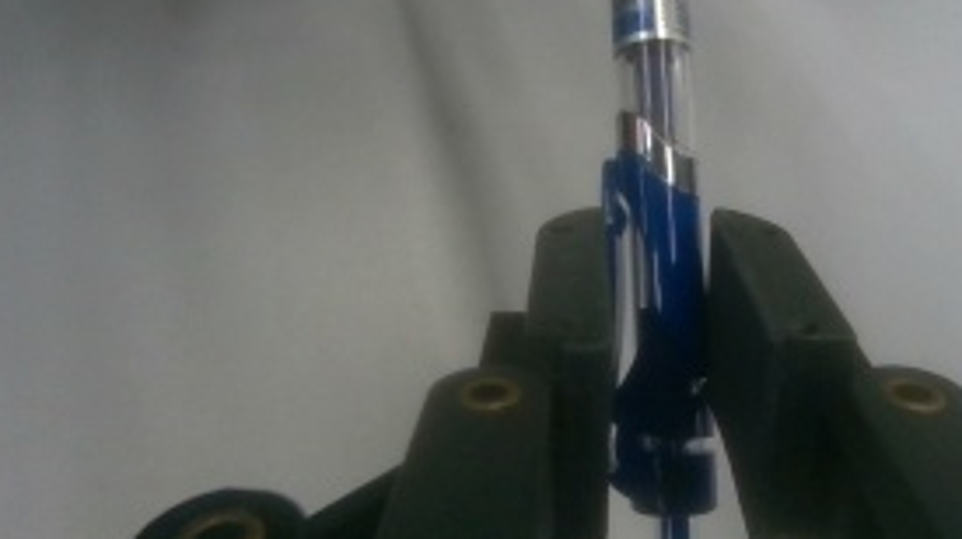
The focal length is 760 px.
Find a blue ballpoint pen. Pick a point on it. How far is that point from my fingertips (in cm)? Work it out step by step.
Where the fingertips would meet: at (646, 265), depth ≈ 11.2 cm
Blue ballpoint pen: at (662, 421), depth ≈ 8.6 cm
Forward = object depth − fingertip depth = 8.6 − 11.2 = -2.6 cm
Right of the fingertips ≈ 0.0 cm
Down from the fingertips ≈ 1.6 cm
Distance = √(forward² + right² + down²) = √((-2.6)² + 0.0² + 1.6²) = 3.1 cm
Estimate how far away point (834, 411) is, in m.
0.070
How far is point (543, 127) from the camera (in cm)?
20.5
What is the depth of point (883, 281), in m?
0.189
